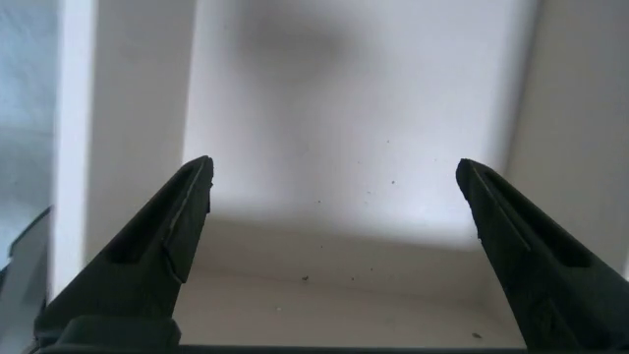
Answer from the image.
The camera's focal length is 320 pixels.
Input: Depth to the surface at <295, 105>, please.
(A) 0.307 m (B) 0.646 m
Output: A
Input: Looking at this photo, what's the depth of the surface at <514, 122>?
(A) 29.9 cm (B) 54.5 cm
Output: A
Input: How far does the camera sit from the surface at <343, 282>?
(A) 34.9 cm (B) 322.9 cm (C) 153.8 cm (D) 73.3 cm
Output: A
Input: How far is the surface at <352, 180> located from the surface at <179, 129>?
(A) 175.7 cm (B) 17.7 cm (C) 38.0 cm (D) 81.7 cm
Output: B
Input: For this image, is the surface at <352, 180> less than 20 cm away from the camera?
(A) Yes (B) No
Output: B
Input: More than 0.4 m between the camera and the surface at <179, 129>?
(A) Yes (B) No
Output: B
